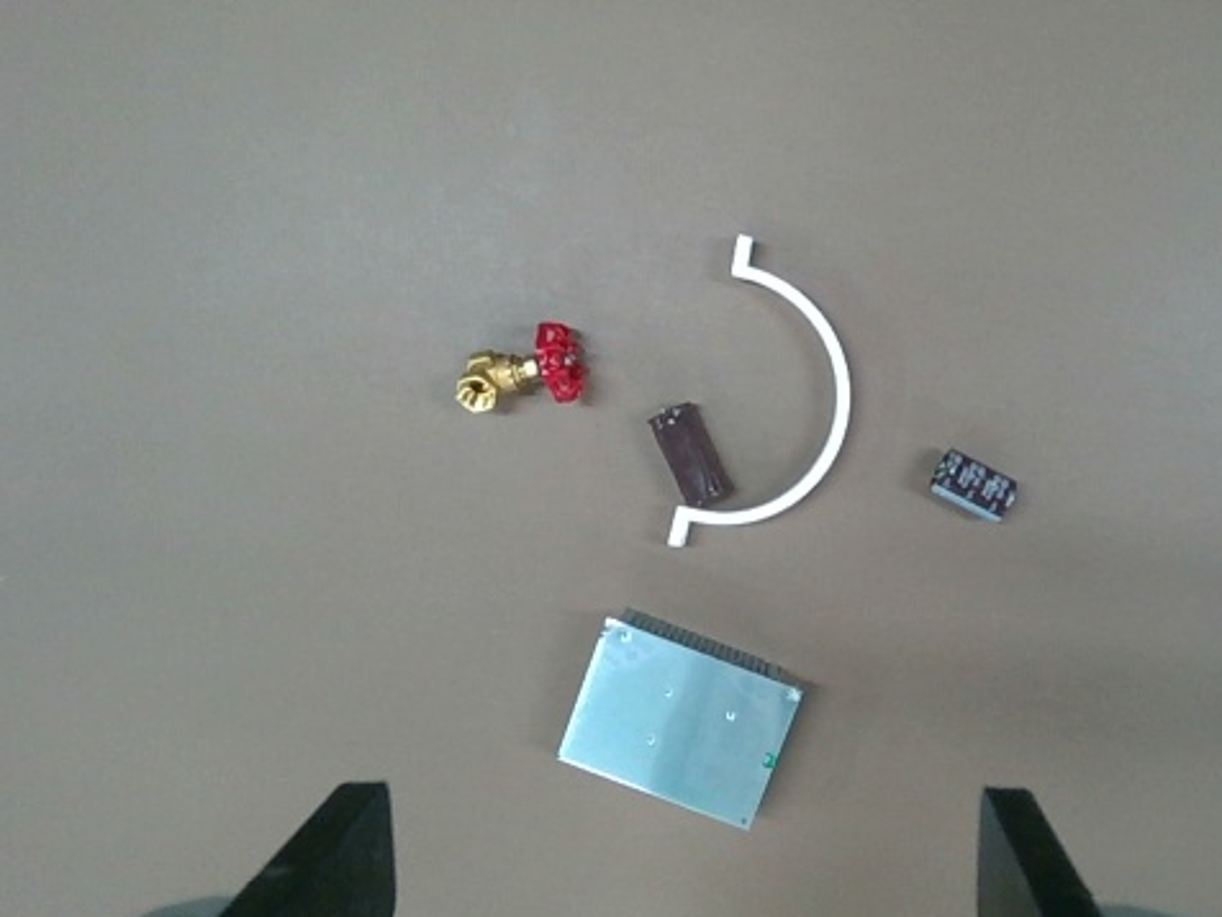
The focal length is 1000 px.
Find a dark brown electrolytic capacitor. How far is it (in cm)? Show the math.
Position in the image: (679, 427)
Endpoints: (669, 406), (712, 502)
Size in pixels = sqrt((712 - 669)^2 + (502 - 406)^2) = 105 px
Physical size: about 6.7 cm
Depth = focal length * physical size / size in pixels = 1000 * 6.7 / 105 = 63.8 cm
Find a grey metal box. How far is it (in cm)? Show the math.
Position in the image: (679, 717)
Endpoints: (585, 681), (778, 753)
Size in pixels = sqrt((778 - 585)^2 + (753 - 681)^2) = 206 px
Physical size: about 12.8 cm
Depth = focal length * physical size / size in pixels = 1000 * 12.8 / 206 = 62.1 cm
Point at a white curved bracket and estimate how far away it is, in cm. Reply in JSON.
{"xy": [748, 273], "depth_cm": 61.3}
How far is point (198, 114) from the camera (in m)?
0.640
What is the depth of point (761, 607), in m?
0.652
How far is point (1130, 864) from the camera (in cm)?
65.5
